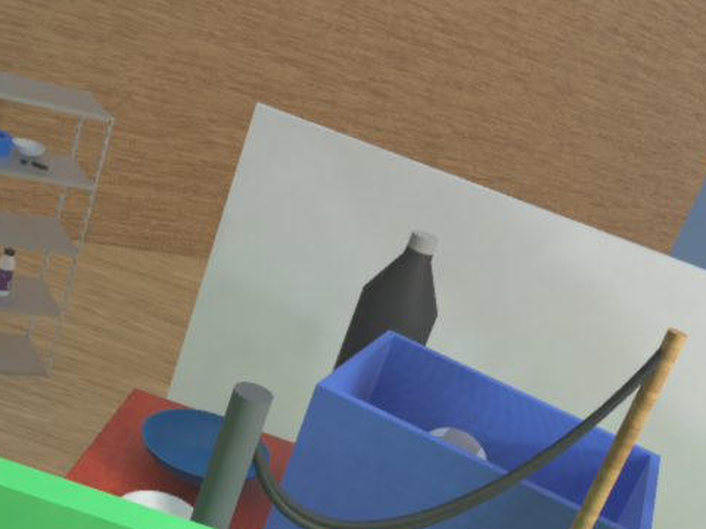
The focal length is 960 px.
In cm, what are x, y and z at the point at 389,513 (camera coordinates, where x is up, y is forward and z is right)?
(-21.2, 80.2, 3.1)

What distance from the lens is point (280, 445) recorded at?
3.755 ft

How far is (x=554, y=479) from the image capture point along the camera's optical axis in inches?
37.18

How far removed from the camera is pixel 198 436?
108.0 centimetres

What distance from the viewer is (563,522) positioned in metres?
0.75

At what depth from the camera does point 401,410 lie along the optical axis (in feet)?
3.25

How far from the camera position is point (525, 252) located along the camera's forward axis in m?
1.44

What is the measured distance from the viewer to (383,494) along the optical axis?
800 mm

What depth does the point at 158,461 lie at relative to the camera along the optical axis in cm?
98.0

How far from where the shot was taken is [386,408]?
3.265 feet
